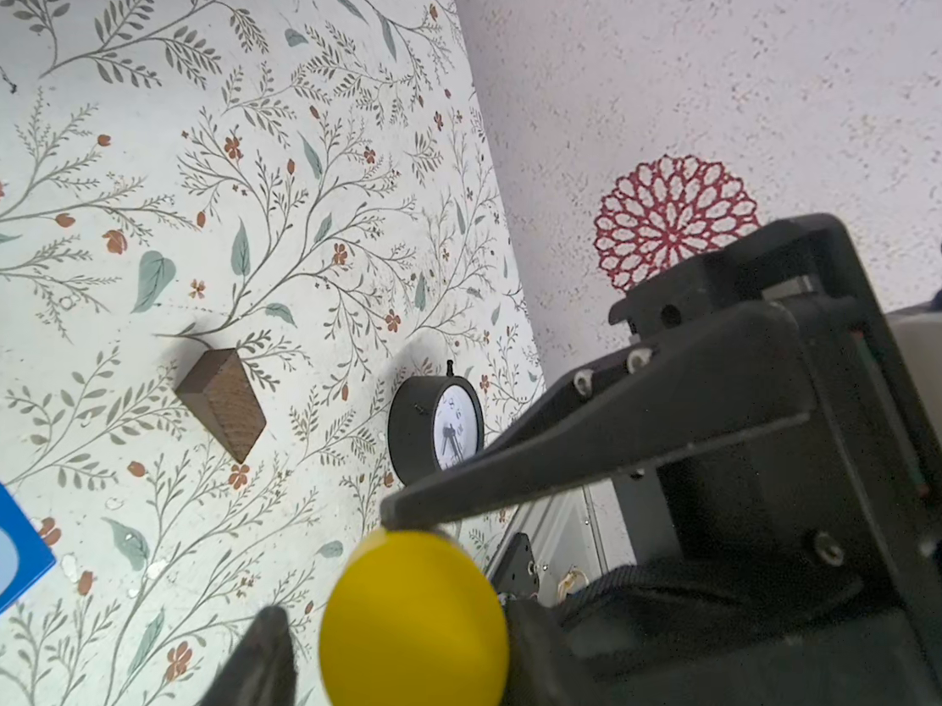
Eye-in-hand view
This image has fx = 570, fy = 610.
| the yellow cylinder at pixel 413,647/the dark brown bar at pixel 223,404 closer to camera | the yellow cylinder |
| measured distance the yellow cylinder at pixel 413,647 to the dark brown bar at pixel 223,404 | 23.6 centimeters |
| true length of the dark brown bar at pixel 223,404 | 5.7 centimeters |
